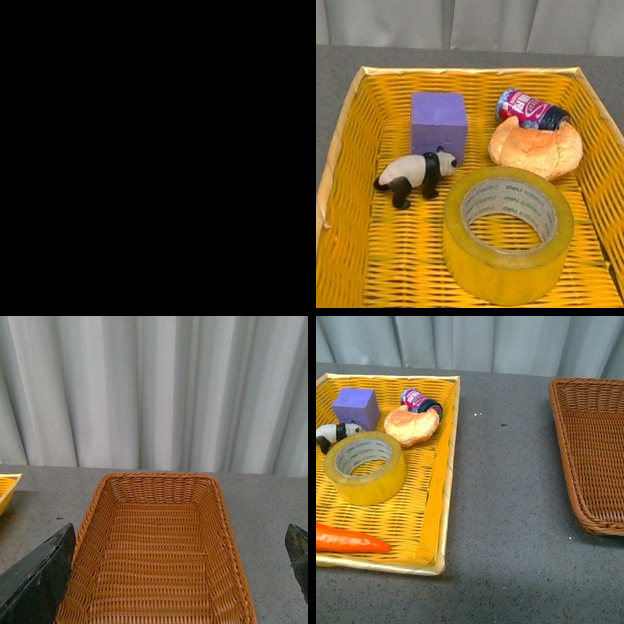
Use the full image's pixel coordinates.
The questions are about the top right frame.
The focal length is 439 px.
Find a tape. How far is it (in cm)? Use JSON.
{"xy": [506, 270], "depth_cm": 33.3}
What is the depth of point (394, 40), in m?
0.723
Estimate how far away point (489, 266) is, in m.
0.335
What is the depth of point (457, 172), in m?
0.482
